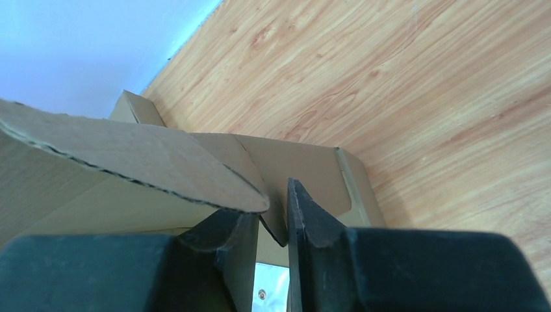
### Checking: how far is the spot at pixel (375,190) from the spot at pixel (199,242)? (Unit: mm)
253 mm.

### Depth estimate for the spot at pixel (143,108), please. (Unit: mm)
544 mm.

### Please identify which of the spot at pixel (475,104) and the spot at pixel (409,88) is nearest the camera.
The spot at pixel (475,104).

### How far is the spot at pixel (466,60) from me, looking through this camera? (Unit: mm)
267 mm.

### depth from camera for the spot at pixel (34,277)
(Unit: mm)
31 mm.

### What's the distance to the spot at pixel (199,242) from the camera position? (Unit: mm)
72 mm.

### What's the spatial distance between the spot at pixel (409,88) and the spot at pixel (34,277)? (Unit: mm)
324 mm.

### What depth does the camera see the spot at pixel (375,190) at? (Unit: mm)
290 mm.

